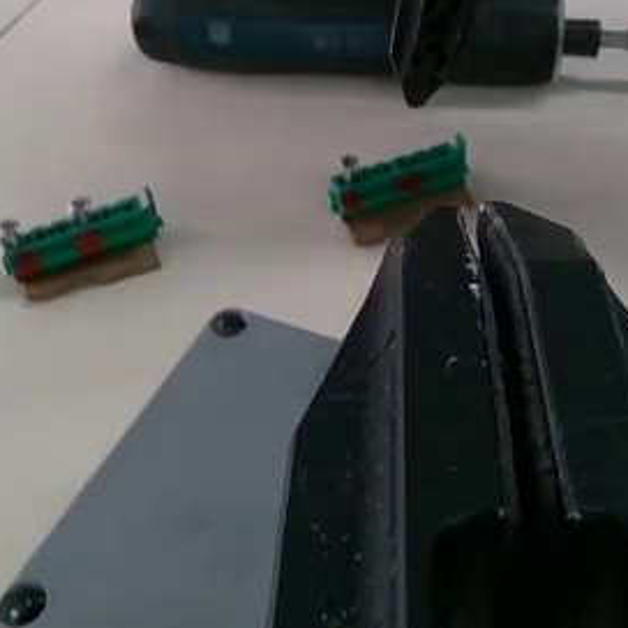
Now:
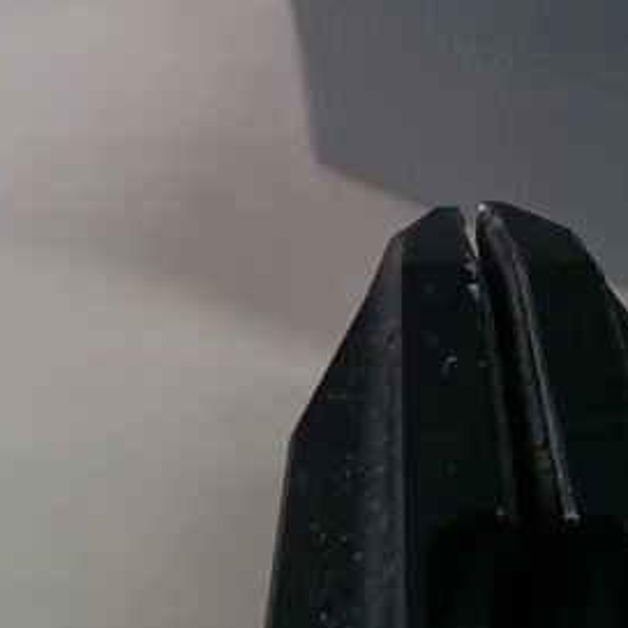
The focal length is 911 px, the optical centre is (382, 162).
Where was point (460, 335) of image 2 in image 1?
on the gripper
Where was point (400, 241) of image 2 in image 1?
on the gripper
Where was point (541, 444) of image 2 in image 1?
on the gripper
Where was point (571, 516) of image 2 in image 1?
on the gripper
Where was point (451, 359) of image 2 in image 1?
on the gripper
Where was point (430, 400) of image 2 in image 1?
on the gripper
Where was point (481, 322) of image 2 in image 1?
on the gripper
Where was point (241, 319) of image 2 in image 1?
out of view
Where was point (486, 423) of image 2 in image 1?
on the gripper
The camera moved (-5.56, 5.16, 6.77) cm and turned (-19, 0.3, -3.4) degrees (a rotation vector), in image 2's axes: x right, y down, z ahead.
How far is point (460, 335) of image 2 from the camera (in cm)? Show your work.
Same point in image 1: it moves with the camera, so can't triangulate
Depth ≈ 7.0 cm
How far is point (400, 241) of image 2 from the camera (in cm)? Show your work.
Same point in image 1: it moves with the camera, so can't triangulate
Depth ≈ 9.0 cm
